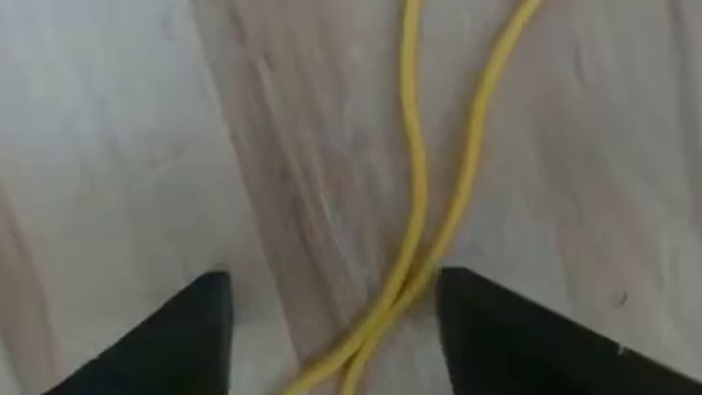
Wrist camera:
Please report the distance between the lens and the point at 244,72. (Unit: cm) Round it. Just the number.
10

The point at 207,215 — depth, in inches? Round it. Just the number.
4

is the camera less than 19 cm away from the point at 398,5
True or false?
True

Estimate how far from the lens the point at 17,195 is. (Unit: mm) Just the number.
96

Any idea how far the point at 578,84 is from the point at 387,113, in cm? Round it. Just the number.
3

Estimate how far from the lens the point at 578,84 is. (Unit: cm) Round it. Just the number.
10

